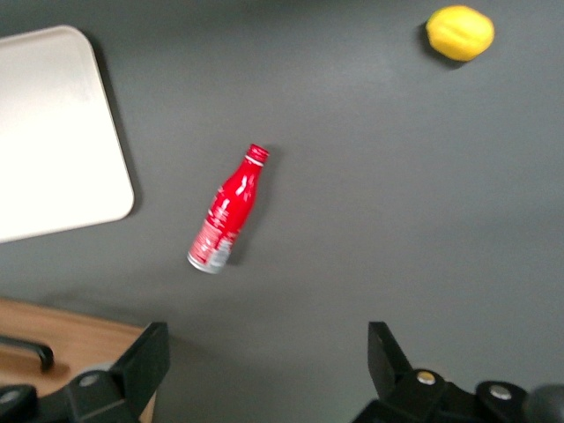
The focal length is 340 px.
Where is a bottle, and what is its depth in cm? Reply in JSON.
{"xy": [227, 211], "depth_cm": 45.4}
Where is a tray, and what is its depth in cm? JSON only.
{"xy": [53, 132], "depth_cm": 48.5}
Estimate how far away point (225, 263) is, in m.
0.518
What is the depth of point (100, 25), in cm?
45.6
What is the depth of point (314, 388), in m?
0.558
